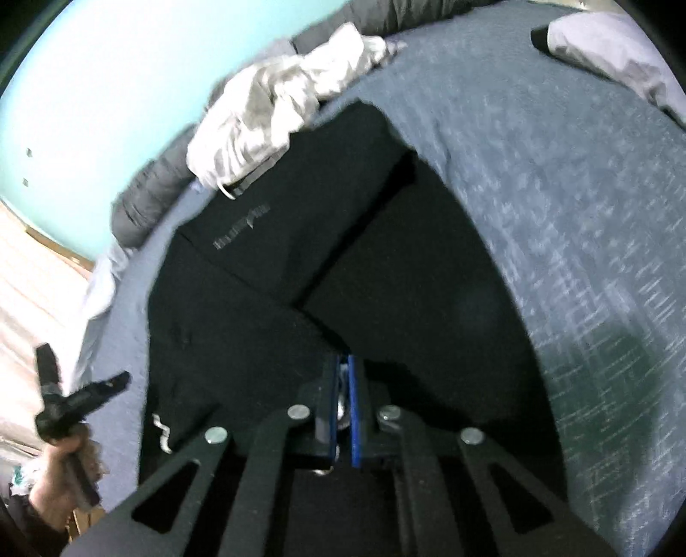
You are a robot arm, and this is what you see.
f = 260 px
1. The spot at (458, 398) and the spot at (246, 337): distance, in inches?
About 6.6 in
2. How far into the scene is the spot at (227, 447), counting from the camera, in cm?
About 6.3 cm
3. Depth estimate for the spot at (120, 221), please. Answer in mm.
About 781 mm
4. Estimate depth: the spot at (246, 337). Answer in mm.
About 209 mm
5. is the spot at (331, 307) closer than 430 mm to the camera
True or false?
True
